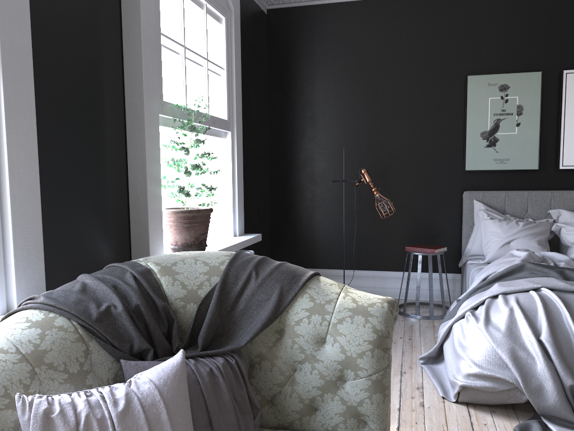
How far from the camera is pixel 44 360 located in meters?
1.55

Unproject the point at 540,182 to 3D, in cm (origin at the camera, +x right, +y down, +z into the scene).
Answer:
(281, -48, 553)

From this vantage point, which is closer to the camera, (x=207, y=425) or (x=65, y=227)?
(x=207, y=425)

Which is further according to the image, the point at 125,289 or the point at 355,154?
the point at 355,154

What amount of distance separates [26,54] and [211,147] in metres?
2.68

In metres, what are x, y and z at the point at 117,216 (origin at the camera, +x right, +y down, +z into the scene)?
(-1.04, -0.05, 3.06)

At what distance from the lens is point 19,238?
6.94 ft

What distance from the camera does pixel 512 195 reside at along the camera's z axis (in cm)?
546

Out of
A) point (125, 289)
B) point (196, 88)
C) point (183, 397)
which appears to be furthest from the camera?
point (196, 88)

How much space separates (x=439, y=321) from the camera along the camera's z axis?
199 inches

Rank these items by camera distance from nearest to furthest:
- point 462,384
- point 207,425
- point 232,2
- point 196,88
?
point 207,425 < point 462,384 < point 196,88 < point 232,2

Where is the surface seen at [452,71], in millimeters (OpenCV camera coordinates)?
(1874, -1745, 5641)

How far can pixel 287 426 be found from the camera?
2086 mm

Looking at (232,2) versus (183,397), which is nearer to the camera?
(183,397)

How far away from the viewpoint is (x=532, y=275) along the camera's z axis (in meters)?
3.66

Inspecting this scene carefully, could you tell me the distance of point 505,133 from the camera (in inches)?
217

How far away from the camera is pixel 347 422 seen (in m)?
2.00

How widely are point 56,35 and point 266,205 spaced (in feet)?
12.6

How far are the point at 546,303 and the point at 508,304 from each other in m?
0.22

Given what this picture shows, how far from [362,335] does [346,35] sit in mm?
4734

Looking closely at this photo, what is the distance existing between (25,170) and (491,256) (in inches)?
168

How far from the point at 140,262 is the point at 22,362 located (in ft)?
2.21

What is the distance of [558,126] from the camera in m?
5.43
